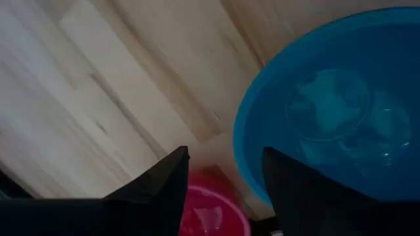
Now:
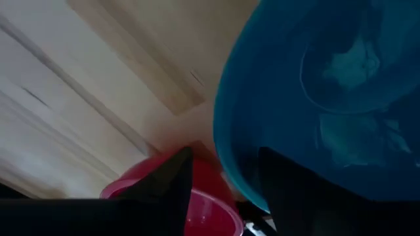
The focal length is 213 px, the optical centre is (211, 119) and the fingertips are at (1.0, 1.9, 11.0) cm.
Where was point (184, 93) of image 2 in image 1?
[208, 125]
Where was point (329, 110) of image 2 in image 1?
[306, 138]
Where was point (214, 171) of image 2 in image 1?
[228, 188]
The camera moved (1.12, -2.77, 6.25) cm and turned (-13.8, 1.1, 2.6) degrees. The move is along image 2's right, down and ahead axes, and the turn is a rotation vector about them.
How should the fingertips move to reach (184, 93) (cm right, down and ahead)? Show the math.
In image 1: (208, 125)
Lens distortion: small
Without the rotation = (208, 125) rotated by (13.8, -1.1, -2.6) degrees = (203, 73)
Parallax in y = 73 − 93 = -20 px
Pixels from centre = 73 − 119 = -46 px
Depth = (focal length × move down − pixels from centre × move ahead) ÷ parallax = (213 × (-2.77) − (-46) × 6.25) ÷ (-20) = (-590.01 − (-287.5)) ÷ (-20) = -302.51 ÷ (-20) = 15.1 cm
Right of the camera = (x − centre x) × depth ÷ focal length = (184 − 211) × 15.1 ÷ 213 = -1.9 cm
Down from the camera = (y − centre y) × depth ÷ focal length = (93 − 119) × 15.1 ÷ 213 = -1.8 cm
Offset = (right, down, depth) − fingertips = (-1.9, -1.8, 15.1) − (1.0, 1.9, 11.0) = (-2.9, -3.7, 4.1) cm
If I closed now, would that point be between the fingertips? no
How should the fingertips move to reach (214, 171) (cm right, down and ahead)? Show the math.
In image 1: (228, 188)
Lens distortion: small
Without the rotation = (228, 188) rotated by (13.8, -1.1, -2.6) degrees = (225, 134)
Parallax in y = 134 − 171 = -37 px
Pixels from centre = 134 − 119 = 15 px
Depth = (focal length × move down − pixels from centre × move ahead) ÷ parallax = (213 × (-2.77) − 15 × 6.25) ÷ (-37) = (-590.01 − 93.75) ÷ (-37) = -683.76 ÷ (-37) = 18.5 cm
Right of the camera = (x − centre x) × depth ÷ focal length = (214 − 211) × 18.5 ÷ 213 = 0.3 cm
Down from the camera = (y − centre y) × depth ÷ focal length = (171 − 119) × 18.5 ÷ 213 = 4.5 cm
Offset = (right, down, depth) − fingertips = (0.3, 4.5, 18.5) − (1.0, 1.9, 11.0) = (-0.7, 2.6, 7.5) cm
If I closed now, would that point be between the fingertips? no
